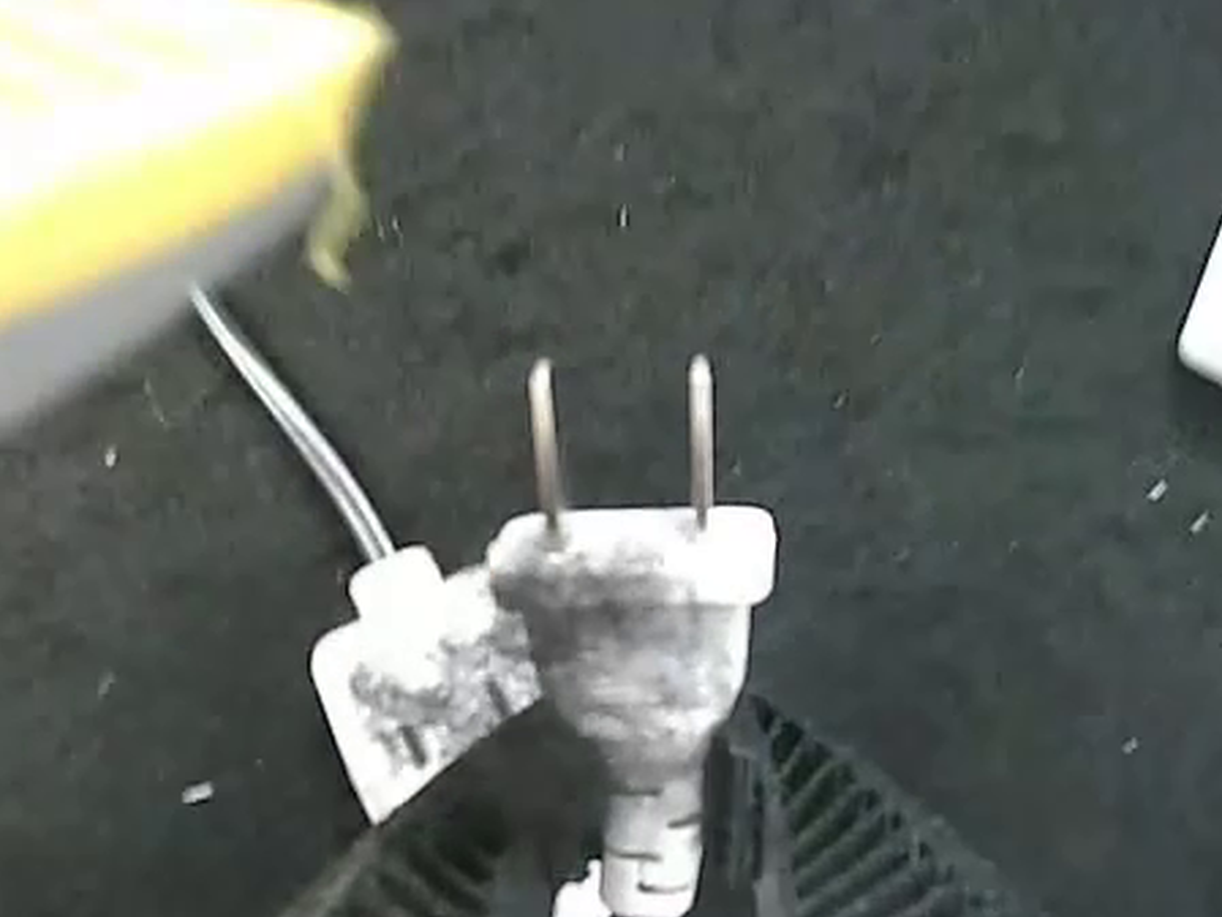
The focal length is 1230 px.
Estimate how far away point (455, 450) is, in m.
0.18
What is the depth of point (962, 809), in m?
0.19
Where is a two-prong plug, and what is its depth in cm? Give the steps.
Pixel: (632, 599)
Edge pixels: (499, 598), (747, 659)
Apparent span = √((747 − 499)² + (659 − 598)²) = 255 px
Physical span ≈ 2.3 cm
Distance from the camera = focal length × physical span / apparent span = 1230 × 2.3 / 255 = 11.1 cm
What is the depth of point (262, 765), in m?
0.17
